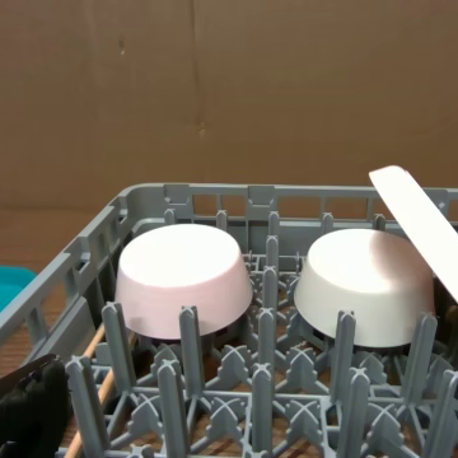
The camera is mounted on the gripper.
tool-frame planar end effector move to the grey dish rack at <299, 388> = right by 3 centimeters and down by 18 centimeters
the white bowl at <367, 277> left-right offset from the gripper axis = right by 8 centimeters
end effector to the white bowl at <367, 277> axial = 19 centimeters
approach-axis distance from fingertips to the grey dish rack at <299, 388> = 17 centimeters
